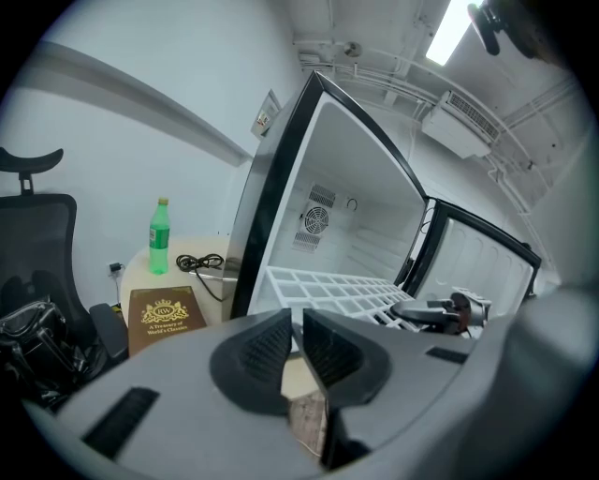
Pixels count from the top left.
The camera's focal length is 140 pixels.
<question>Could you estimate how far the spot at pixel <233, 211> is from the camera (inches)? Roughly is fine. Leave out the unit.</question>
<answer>64</answer>
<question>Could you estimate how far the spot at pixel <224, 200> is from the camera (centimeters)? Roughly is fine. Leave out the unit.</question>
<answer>143</answer>
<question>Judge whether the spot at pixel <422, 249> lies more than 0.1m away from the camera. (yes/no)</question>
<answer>yes</answer>
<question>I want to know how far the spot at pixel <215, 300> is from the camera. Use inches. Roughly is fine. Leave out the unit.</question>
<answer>14</answer>
